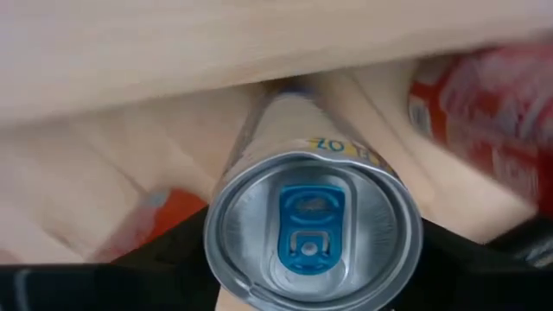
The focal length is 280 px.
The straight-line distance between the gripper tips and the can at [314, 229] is 4.2 cm.
